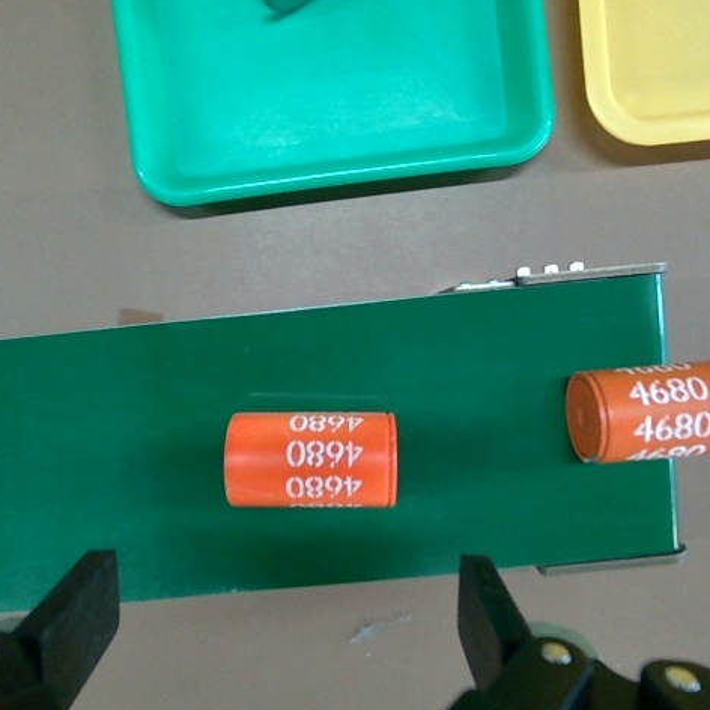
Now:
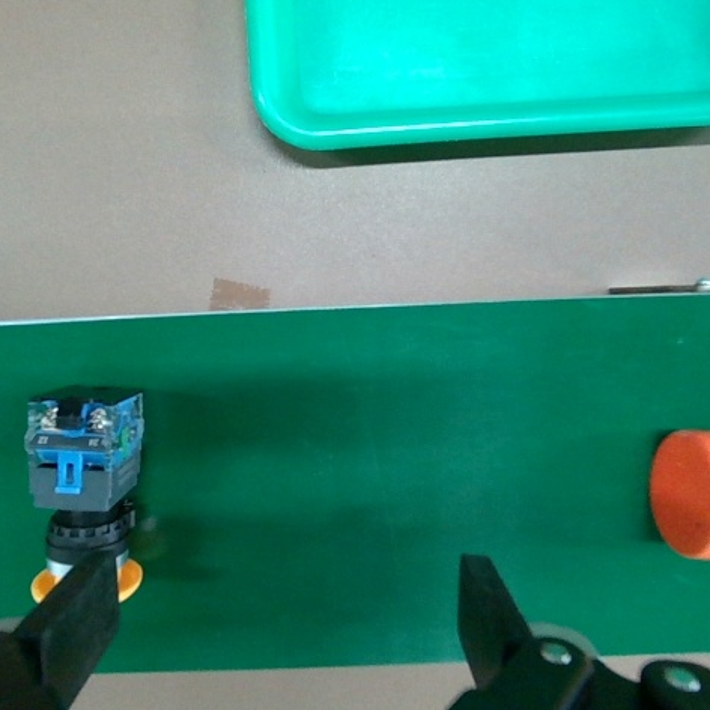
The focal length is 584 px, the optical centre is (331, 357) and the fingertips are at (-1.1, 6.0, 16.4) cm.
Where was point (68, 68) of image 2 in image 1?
[1, 157]
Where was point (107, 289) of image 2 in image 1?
[38, 321]
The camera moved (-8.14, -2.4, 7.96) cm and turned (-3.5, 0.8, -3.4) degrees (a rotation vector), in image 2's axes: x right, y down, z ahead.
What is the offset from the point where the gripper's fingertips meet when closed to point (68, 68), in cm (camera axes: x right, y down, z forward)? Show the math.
Same point in image 1: (1, 157)
Lens distortion: small
With the camera's turn undone = (1, 157) rotated by (3.5, -0.8, 3.4) degrees = (-4, 94)
Parallax in x = -4 − 68 = -72 px
Pixels from centre = -4 − 331 = -335 px
Depth = (focal length × move right − pixels from centre × move ahead) / parallax = (584 × (-8.14) − (-335) × 7.96) / (-72) = (-4753.76 − (-2666.6)) / (-72) = -2087.16 / (-72) = 29.0 cm
Right of the camera ≈ -13.2 cm
Down from the camera ≈ -14.6 cm
Offset = (right, down, depth) − fingertips = (-13.2, -14.6, 29.0) − (-1.1, 6.0, 16.4) = (-12.1, -20.6, 12.6) cm
Between the fingers? no
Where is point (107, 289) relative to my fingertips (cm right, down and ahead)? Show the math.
Same point in image 1: (38, 321)
Lens distortion: small
With the camera's turn undone = (38, 321) rotated by (3.5, -0.8, 3.4) degrees = (30, 267)
Parallax in x = 30 − 107 = -77 px
Pixels from centre = 30 − 331 = -301 px
Depth = (focal length × move right − pixels from centre × move ahead) / parallax = (584 × (-8.14) − (-301) × 7.96) / (-77) = (-4753.76 − (-2395.96)) / (-77) = -2357.8 / (-77) = 30.6 cm
Right of the camera = (x − centre x) × depth / focal length = (107 − 331) × 30.6 / 584 = -11.7 cm
Down from the camera = (y − centre y) × depth / focal length = (289 − 357) × 30.6 / 584 = -3.6 cm
Offset = (right, down, depth) − fingertips = (-11.7, -3.6, 30.6) − (-1.1, 6.0, 16.4) = (-10.6, -9.6, 14.2) cm
Between the fingers? no
